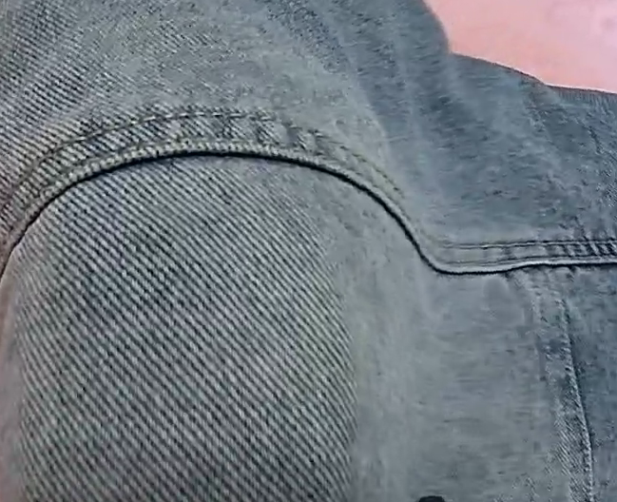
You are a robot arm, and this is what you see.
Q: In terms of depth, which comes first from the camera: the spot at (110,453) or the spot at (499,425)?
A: spot at (110,453)
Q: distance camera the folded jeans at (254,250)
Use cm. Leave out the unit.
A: 7.9
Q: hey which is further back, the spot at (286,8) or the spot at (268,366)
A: spot at (286,8)
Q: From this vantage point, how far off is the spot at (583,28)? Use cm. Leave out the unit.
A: 35.0
